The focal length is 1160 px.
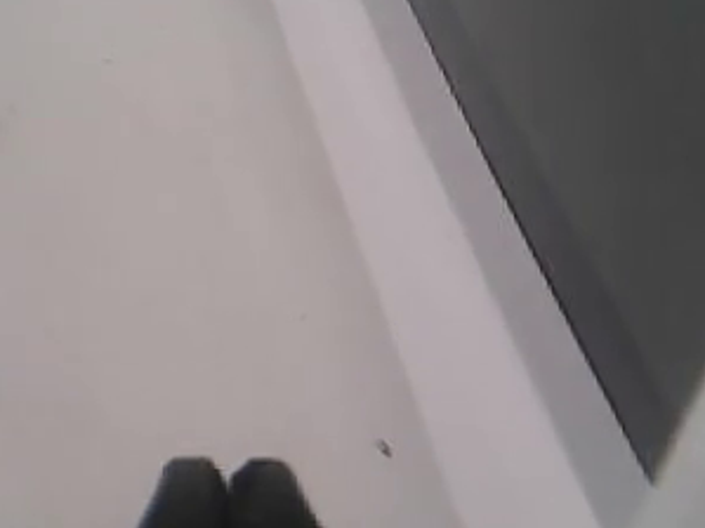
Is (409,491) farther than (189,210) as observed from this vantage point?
No

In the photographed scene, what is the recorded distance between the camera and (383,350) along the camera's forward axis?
278 millimetres

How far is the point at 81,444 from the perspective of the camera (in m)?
0.249

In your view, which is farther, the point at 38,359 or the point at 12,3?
the point at 12,3

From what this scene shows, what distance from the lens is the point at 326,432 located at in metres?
0.259

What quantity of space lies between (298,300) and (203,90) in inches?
3.56

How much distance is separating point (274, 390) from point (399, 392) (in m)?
0.029

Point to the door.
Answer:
(640,31)

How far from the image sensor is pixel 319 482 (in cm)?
24.9

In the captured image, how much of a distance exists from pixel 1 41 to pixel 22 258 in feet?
0.326

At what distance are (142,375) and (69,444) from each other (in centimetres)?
2.5

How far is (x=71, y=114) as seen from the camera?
331 millimetres

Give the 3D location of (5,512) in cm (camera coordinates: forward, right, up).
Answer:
(23.5, -7.1, -5.2)

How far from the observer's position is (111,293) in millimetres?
282

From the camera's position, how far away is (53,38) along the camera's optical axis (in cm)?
35.7

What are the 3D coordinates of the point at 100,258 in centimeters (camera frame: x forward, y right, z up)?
(29.0, -6.4, 0.1)

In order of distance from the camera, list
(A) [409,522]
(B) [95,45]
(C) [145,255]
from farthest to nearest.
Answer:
(B) [95,45] → (C) [145,255] → (A) [409,522]

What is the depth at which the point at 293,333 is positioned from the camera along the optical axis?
279 millimetres
